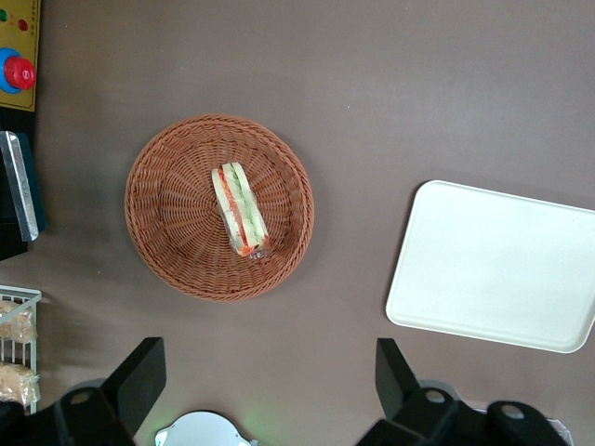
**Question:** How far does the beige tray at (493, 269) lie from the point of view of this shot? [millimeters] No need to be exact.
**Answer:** About 632mm from the camera.

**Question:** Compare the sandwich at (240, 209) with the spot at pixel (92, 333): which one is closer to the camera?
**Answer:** That would be the sandwich at (240, 209).

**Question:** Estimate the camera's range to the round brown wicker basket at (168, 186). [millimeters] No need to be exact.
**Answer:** The round brown wicker basket at (168, 186) sits about 591mm away.

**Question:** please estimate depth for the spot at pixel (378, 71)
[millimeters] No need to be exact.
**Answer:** Close to 559mm.

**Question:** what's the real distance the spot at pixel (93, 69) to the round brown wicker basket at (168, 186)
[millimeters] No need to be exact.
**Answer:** The distance is about 211mm.

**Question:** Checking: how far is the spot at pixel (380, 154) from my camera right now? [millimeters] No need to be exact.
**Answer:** Its depth is about 589mm.

